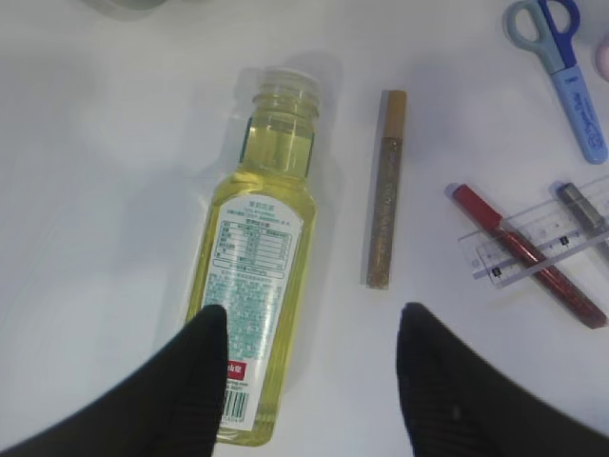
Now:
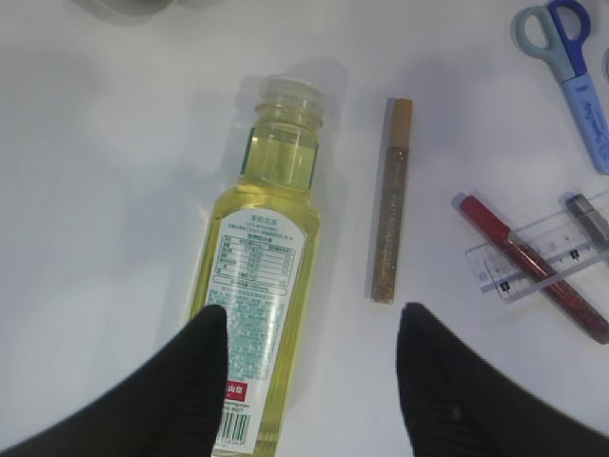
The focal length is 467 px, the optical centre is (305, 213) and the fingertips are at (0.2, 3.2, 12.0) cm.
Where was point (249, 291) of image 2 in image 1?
[247, 275]
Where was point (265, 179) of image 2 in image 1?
[263, 167]
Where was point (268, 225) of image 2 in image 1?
[266, 210]
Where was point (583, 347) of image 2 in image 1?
[574, 332]
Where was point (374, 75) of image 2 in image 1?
[369, 68]
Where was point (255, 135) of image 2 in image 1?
[253, 125]
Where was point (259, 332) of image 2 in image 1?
[257, 314]
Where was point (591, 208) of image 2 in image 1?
[580, 196]
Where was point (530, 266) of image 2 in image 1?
[521, 252]
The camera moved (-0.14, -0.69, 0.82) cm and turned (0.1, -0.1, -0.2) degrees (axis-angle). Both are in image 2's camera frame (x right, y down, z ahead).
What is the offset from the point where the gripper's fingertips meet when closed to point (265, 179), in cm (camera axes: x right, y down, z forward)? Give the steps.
In image 1: (263, 167)
Lens distortion: small
With the camera's turn undone = (263, 167) rotated by (-0.1, 0.1, 0.2) degrees = (264, 168)
Disparity in y = 168 - 179 = -11 px
Pixels from centre = 168 - 213 = -45 px
Depth = (focal length * move down - pixels from centre * move ahead) / disparity = (467 * (-0.69) - (-45) * 0.82) / (-11) = (-322.23 - (-36.9)) / (-11) = -285.33 / (-11) = 25.9 cm
Right of the camera = (x - centre x) * depth / focal length = (265 - 305) * 25.9 / 467 = -2.2 cm
Down from the camera = (y - centre y) * depth / focal length = (179 - 213) * 25.9 / 467 = -1.9 cm
Offset = (right, down, depth) - fingertips = (-2.2, -1.9, 25.9) - (0.2, 3.2, 12.0) = (-2.4, -5.1, 13.9) cm
Would closing now pinch that exact spot? no
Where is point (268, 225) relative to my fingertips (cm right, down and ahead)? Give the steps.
In image 1: (266, 210)
Lens distortion: small
With the camera's turn undone = (266, 210) rotated by (-0.1, 0.1, 0.2) degrees = (267, 211)
Disparity in y = 211 - 225 = -14 px
Pixels from centre = 211 - 213 = -2 px
Depth = (focal length * move down - pixels from centre * move ahead) / disparity = (467 * (-0.69) - (-2) * 0.82) / (-14) = (-322.23 - (-1.64)) / (-14) = -320.59 / (-14) = 22.9 cm
Right of the camera = (x - centre x) * depth / focal length = (268 - 305) * 22.9 / 467 = -1.8 cm
Down from the camera = (y - centre y) * depth / focal length = (225 - 213) * 22.9 / 467 = 0.6 cm
Offset = (right, down, depth) - fingertips = (-1.8, 0.6, 22.9) - (0.2, 3.2, 12.0) = (-2.0, -2.6, 10.9) cm
Would closing now pinch that exact spot? no
